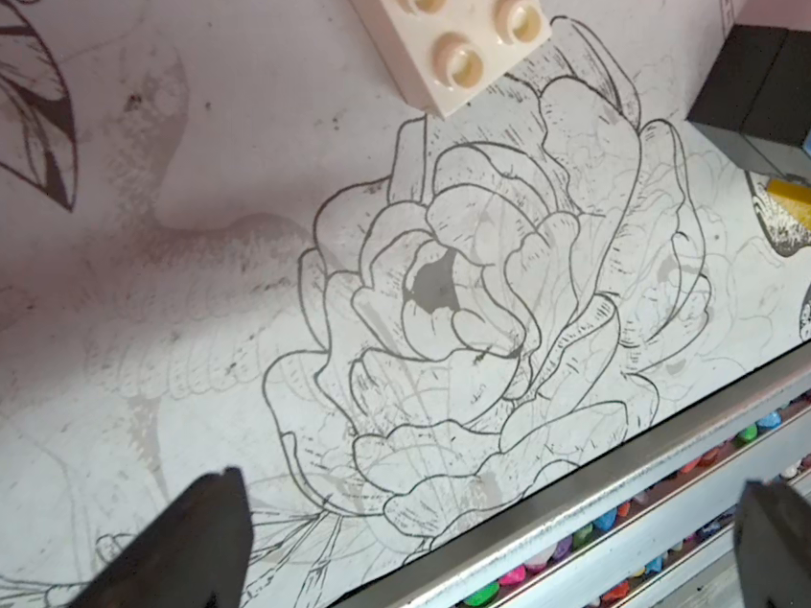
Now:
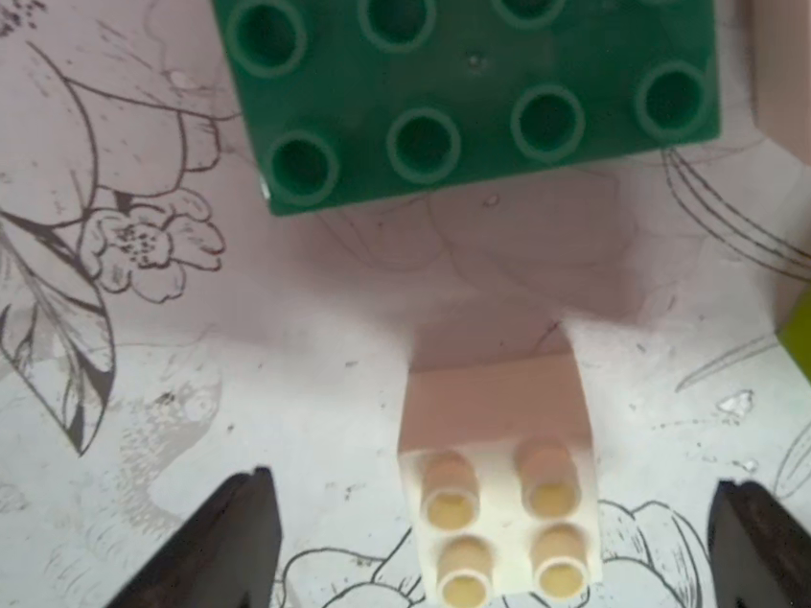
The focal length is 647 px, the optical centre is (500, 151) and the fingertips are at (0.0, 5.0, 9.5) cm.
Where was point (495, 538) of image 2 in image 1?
[467, 29]
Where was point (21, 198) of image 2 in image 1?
out of view
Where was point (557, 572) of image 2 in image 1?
[522, 22]
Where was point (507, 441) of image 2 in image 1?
out of view
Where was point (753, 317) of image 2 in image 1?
out of view
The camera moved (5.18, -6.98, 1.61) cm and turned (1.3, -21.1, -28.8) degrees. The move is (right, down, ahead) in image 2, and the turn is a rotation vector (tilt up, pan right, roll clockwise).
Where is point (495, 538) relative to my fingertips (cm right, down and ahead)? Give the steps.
In image 1: (467, 29)
Lens distortion: small
With the camera's turn undone = (467, 29) rotated by (-1.3, 21.1, 28.8) degrees = (767, 97)
Shift in y = 97 − 538 = -441 px
Pixels from centre = 97 − 151 = -54 px
Depth = (focal length × move down − pixels from centre × move ahead) / shift = (647 × (-6.98) − (-54) × 1.61) / (-441) = (-4516.06 − (-86.94)) / (-441) = -4429.12 / (-441) = 10.0 cm
Right of the camera ≈ -0.1 cm
Down from the camera ≈ 5.6 cm
Offset = (right, down, depth) − fingertips = (-0.1, 5.6, 10.0) − (0.0, 5.0, 9.5) = (-0.1, 0.6, 0.5) cm
Between the fingers? yes
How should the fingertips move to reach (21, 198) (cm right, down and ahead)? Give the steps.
In image 1: out of view, so can't triangulate
Depth ≈ 10.8 cm
Right of the camera = (x − centre x) × depth / focal length = (21 − 500) × 10.8 / 647 = -8.0 cm
Down from the camera = (y − centre y) × depth / focal length = (198 − 151) × 10.8 / 647 = 0.8 cm
Offset = (right, down, depth) − fingertips = (-8.0, 0.8, 10.8) − (0.0, 5.0, 9.5) = (-8.0, -4.2, 1.3) cm
Between the fingers? no
